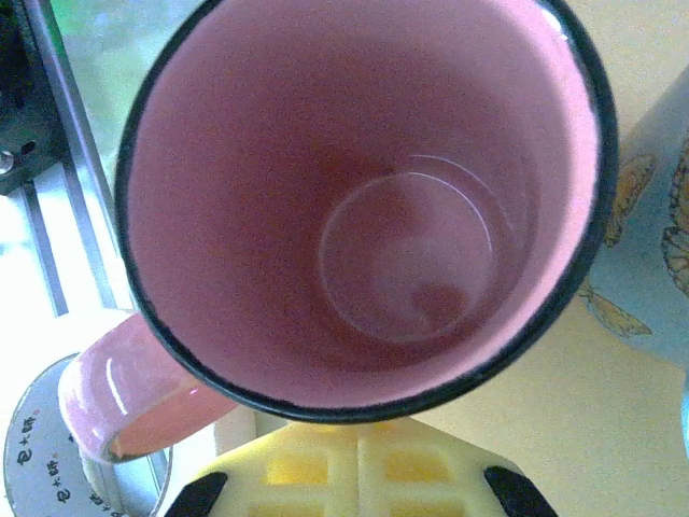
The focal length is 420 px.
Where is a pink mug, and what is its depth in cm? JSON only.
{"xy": [364, 187], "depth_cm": 15.7}
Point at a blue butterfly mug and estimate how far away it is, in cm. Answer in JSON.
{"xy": [635, 290], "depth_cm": 10.7}
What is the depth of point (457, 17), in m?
0.076
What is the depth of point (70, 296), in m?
0.226
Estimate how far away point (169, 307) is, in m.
0.075
